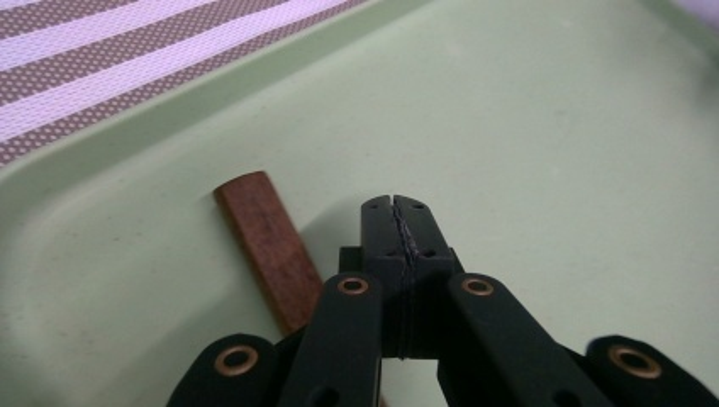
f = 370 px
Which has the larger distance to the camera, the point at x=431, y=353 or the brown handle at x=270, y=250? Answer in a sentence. The brown handle at x=270, y=250 is more distant.
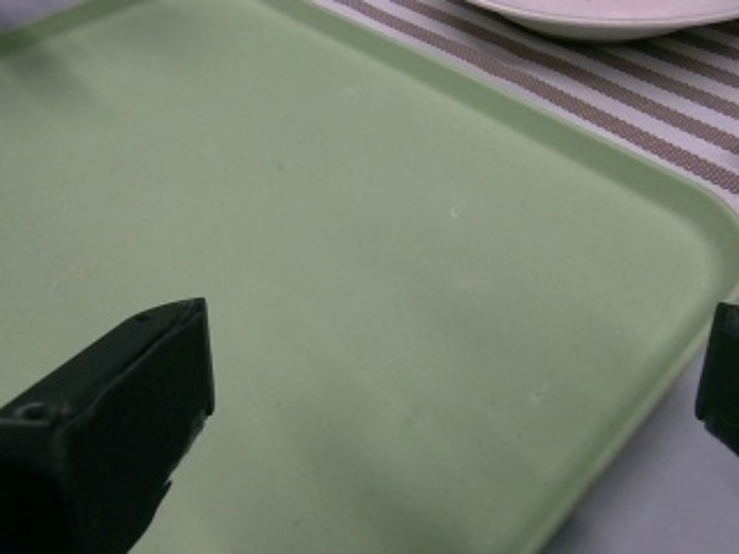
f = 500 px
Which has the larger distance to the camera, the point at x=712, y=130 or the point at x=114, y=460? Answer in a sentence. The point at x=712, y=130 is more distant.
